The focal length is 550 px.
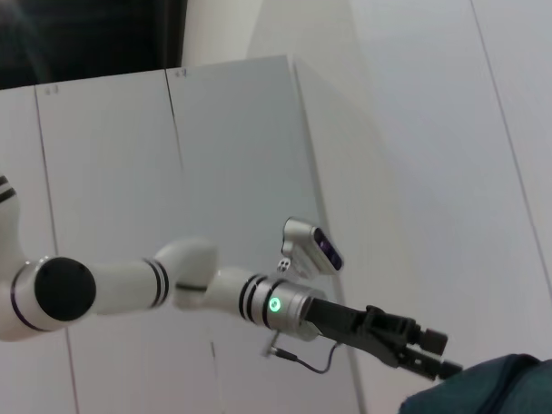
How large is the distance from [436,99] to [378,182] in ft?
0.92

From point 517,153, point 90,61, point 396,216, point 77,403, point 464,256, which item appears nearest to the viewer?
point 517,153

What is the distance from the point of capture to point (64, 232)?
1.49 meters

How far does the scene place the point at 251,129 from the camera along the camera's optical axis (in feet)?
5.13

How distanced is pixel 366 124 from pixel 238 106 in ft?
1.66

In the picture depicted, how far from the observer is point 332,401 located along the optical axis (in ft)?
4.86

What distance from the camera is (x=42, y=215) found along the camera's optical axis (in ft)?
4.89

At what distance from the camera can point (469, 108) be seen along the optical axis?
32.99 inches

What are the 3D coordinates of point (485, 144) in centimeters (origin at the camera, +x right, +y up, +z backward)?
(30.8, 9.1, -81.5)

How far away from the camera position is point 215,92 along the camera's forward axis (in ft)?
5.18

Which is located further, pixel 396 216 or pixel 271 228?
pixel 271 228

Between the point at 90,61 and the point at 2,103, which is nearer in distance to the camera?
the point at 2,103

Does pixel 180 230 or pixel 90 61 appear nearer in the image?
pixel 180 230

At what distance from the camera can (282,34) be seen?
5.316 feet

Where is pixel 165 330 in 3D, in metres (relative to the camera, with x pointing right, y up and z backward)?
(-0.294, -0.329, -1.468)

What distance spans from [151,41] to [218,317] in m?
2.93

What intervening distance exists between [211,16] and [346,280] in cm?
156.1

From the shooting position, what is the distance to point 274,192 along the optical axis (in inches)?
60.56

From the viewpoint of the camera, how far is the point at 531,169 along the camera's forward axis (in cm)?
73.5

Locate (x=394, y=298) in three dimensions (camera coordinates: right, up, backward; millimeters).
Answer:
(254, -196, -1176)

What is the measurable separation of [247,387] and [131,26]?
120.98 inches

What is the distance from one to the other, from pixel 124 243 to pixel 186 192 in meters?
0.22

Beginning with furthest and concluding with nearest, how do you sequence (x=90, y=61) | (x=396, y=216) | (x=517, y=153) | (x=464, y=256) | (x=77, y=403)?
(x=90, y=61) > (x=77, y=403) > (x=396, y=216) > (x=464, y=256) > (x=517, y=153)
